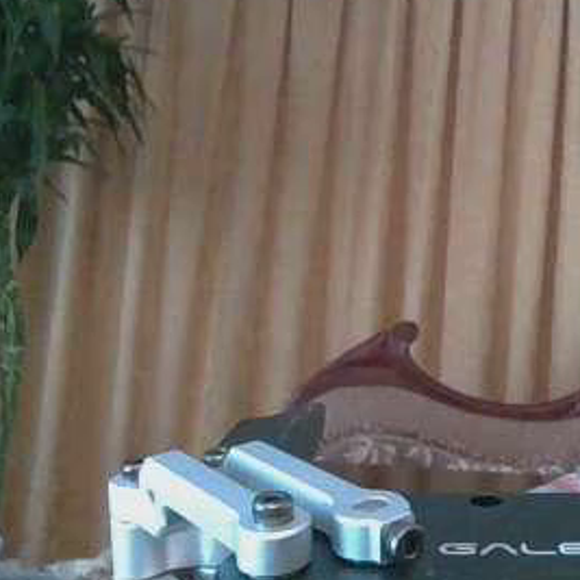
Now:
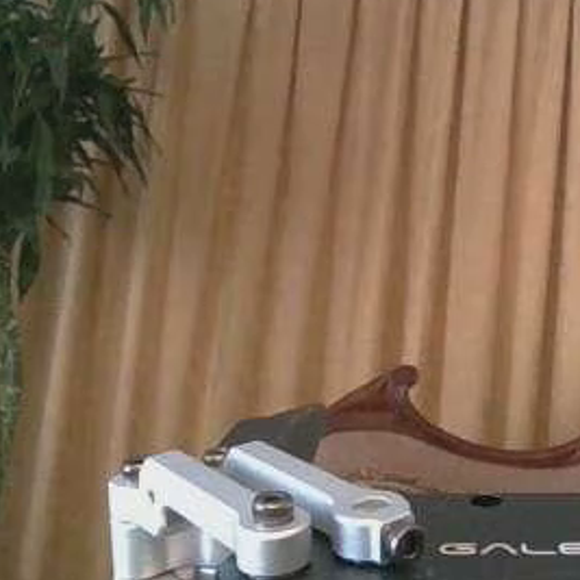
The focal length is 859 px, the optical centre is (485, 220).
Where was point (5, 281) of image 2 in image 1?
[4, 241]
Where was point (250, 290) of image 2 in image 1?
[249, 249]
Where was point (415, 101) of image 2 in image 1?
[412, 57]
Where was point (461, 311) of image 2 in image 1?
[460, 268]
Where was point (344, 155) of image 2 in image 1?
[340, 113]
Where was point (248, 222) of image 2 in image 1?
[246, 181]
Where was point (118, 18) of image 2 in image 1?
out of view
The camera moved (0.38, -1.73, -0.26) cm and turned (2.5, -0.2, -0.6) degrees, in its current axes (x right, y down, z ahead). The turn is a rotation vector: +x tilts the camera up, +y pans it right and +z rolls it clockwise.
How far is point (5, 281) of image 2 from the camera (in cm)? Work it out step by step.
In image 1: (4, 241)
Lens distortion: small
Without the rotation = (4, 241) rotated by (-2.5, 0.2, 0.6) degrees = (7, 273)
Disparity in y = 273 − 281 = -8 px, too small to triangulate
Depth ≈ 198.1 cm
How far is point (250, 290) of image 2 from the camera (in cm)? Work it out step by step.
In image 1: (249, 249)
Lens distortion: small
Without the rotation = (249, 249) rotated by (-2.5, 0.2, 0.6) degrees = (251, 284)
Disparity in y = 284 − 290 = -6 px, too small to triangulate
Depth ≈ 262.5 cm
